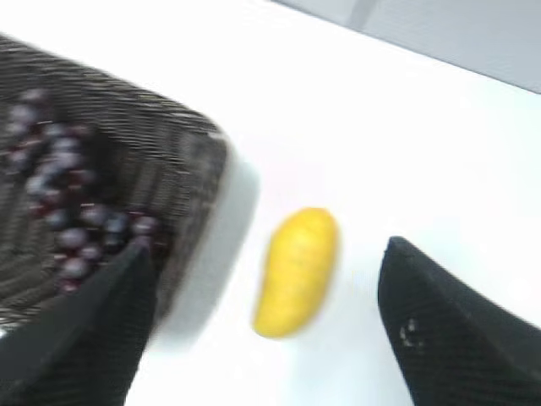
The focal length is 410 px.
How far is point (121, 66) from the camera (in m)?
0.421
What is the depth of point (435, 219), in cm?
39.3
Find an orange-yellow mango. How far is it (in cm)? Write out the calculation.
Pixel: (297, 269)
Edges: (285, 337), (311, 207)
Size in the image = √((311 - 285)² + (337 - 207)²) = 133 px
Actual size ≈ 11.2 cm
Distance = focal length · actual size / size in the image = 410 · 11.2 / 133 = 34.5 cm
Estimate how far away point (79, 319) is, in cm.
8.0
